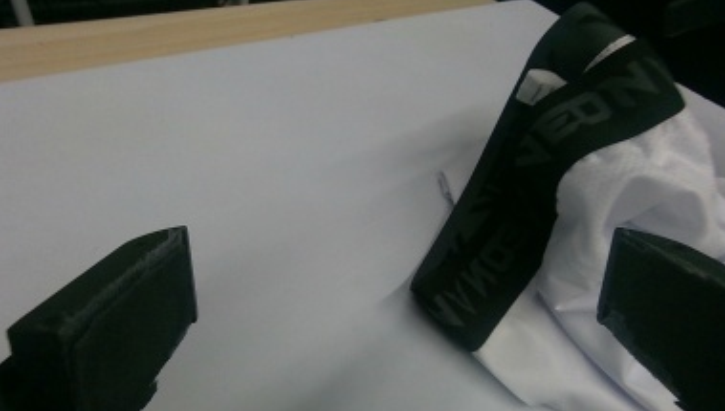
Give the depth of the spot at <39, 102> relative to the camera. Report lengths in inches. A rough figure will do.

9 in

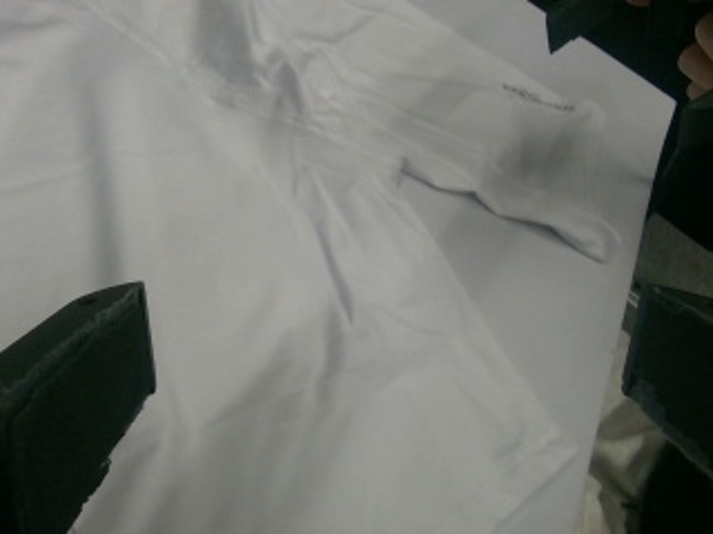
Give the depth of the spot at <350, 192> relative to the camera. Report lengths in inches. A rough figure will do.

11 in

